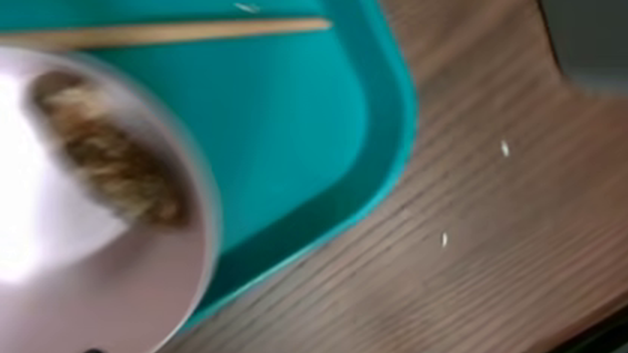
What depth does the camera see the spot at pixel (48, 129) at? Measure in mm. Roughly is fine. Reply in plain English.
In camera coordinates, the spot at pixel (48, 129) has a depth of 160mm.

Say the depth of the spot at pixel (371, 203). Measure in mm. Roughly is fine. Reply in plain English.
In this image, the depth of the spot at pixel (371, 203) is roughly 209mm.

Assess if the spot at pixel (188, 188) is at a larger distance from the camera than the spot at pixel (583, 80). Yes or no?
No.

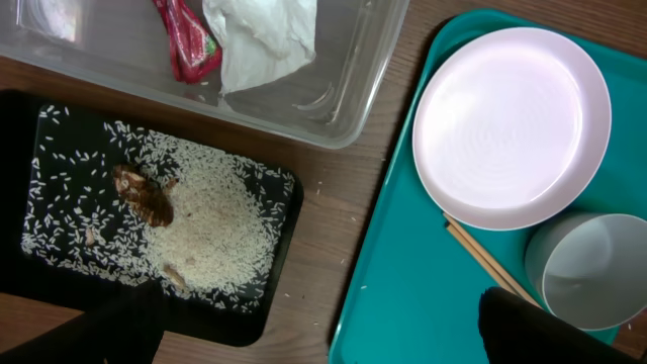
What depth does the camera see the spot at pixel (385, 115) at? Measure in mm. Roughly is fine. Reply in plain English.
In camera coordinates, the spot at pixel (385, 115) has a depth of 318mm.

Say the depth of the spot at pixel (64, 203). Measure in mm. Roughly is fine. Reply in plain English.
In this image, the depth of the spot at pixel (64, 203) is roughly 324mm.

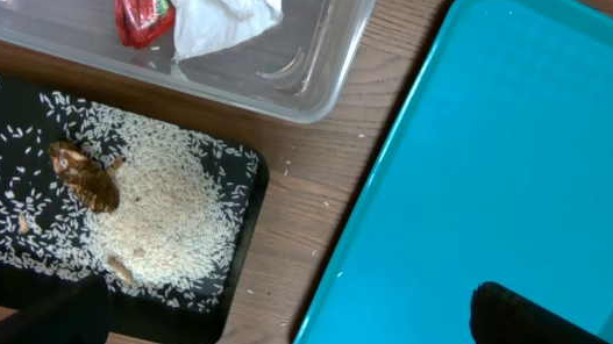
What depth does the camera see the spot at pixel (347, 110) at? Measure in mm. Roughly is fine. Reply in plain English.
In camera coordinates, the spot at pixel (347, 110) has a depth of 323mm.

Say the depth of the spot at pixel (394, 128). Measure in mm. Roughly is fine. Reply in plain English.
In this image, the depth of the spot at pixel (394, 128) is roughly 320mm.

